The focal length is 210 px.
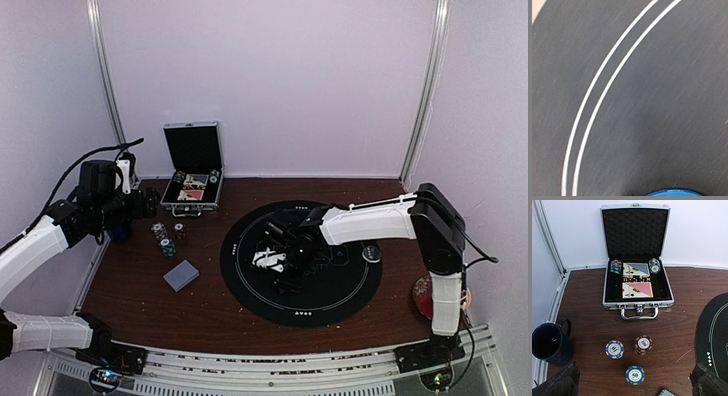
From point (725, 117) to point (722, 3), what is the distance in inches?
1.96

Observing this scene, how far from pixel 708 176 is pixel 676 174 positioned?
0.015 meters

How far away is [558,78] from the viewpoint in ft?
0.315

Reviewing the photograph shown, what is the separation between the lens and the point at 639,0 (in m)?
0.084

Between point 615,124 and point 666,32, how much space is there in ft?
0.149

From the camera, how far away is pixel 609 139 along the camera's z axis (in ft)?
0.309

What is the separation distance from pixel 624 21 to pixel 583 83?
3.3cm

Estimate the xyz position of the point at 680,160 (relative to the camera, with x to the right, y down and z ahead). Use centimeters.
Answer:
(2.2, 2.8, 8.9)

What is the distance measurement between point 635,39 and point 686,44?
0.070ft

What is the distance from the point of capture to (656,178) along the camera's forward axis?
92 mm

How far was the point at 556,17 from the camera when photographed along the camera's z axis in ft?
0.305

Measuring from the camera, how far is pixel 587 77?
93mm

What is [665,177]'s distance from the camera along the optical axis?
9.1 cm

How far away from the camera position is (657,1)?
0.083 meters

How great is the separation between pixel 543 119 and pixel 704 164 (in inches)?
3.17

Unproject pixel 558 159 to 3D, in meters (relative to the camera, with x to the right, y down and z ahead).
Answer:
(-0.038, 0.031, 0.101)

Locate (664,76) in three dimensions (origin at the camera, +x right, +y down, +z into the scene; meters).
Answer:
(0.014, -0.009, 0.086)

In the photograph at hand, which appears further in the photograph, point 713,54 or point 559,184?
point 559,184

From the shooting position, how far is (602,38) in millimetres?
89
